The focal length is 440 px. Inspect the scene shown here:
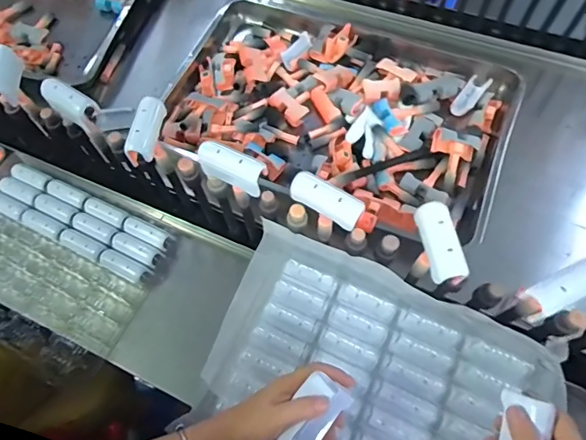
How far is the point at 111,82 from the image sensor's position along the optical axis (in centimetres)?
87.4

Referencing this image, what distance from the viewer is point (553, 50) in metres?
0.878

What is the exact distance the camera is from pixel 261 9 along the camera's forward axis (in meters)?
0.911

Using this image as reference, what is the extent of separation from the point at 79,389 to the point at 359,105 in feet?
2.446

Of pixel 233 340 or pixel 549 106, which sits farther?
pixel 549 106

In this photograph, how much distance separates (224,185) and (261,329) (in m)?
0.184

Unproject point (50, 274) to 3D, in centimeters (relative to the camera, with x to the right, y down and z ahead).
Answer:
(-36.3, 8.1, 63.5)

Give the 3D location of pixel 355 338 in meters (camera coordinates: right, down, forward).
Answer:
(0.078, 0.148, 0.554)

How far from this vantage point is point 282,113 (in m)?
0.804

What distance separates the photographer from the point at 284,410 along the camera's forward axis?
0.415m

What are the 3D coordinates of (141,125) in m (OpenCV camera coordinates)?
(-0.170, -0.106, 0.481)

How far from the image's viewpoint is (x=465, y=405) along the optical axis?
0.517m

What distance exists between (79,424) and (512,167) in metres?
1.120

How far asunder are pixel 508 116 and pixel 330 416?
56.9cm

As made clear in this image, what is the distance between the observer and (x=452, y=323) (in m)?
0.550

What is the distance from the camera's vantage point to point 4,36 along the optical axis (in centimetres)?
86.5

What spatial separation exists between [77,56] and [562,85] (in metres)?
1.011

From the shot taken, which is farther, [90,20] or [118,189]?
[90,20]

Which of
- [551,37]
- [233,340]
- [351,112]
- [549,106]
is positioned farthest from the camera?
[549,106]

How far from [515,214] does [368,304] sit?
74.9 cm

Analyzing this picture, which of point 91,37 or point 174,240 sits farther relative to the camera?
point 91,37

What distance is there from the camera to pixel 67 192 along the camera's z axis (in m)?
0.693

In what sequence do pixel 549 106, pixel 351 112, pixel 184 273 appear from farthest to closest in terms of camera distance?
pixel 549 106 → pixel 351 112 → pixel 184 273
